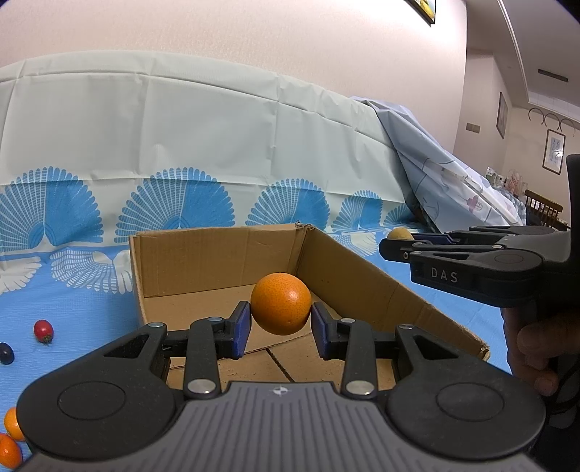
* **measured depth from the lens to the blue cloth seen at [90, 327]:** 12 inches.
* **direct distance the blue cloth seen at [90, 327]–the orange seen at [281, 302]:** 13 inches.
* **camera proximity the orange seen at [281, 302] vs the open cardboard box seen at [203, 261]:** The orange.
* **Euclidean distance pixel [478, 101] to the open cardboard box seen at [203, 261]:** 130 inches.
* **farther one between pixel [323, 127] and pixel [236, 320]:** Pixel [323, 127].
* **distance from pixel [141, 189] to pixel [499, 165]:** 145 inches.
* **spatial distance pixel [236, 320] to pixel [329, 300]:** 13 inches.
